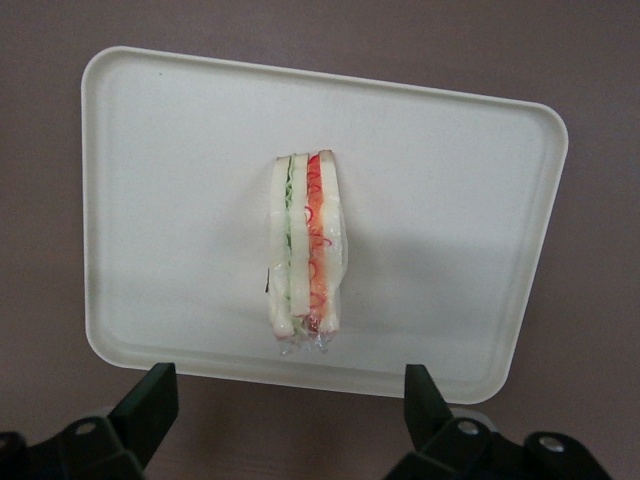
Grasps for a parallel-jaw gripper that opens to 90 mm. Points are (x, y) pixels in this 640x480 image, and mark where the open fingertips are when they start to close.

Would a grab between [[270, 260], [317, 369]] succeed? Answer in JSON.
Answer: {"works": false, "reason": "slips"}

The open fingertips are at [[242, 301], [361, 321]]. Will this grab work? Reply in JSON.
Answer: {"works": true}

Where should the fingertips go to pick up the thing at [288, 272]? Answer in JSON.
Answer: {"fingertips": [[247, 285], [365, 280]]}

